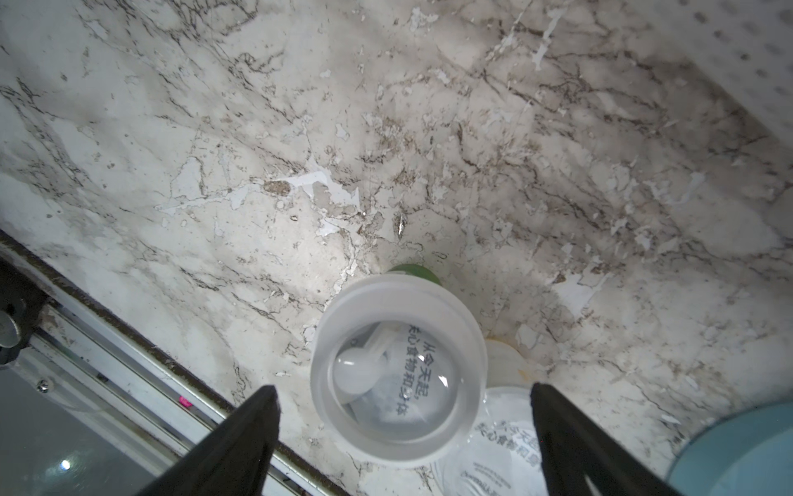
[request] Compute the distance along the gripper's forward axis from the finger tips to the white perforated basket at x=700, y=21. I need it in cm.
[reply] 9.9 centimetres
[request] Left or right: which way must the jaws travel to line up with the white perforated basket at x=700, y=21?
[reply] right
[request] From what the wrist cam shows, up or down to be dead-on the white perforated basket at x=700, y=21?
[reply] up
